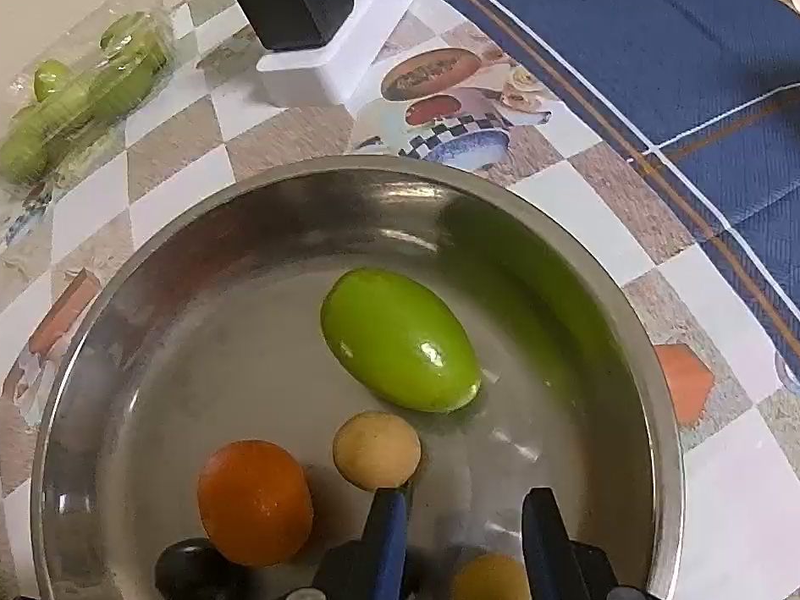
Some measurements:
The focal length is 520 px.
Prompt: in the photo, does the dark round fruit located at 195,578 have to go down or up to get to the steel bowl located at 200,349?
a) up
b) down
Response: a) up

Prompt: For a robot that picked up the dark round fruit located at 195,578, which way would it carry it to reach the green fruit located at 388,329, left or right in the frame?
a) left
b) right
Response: b) right

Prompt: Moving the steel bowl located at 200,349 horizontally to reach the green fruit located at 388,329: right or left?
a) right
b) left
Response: a) right

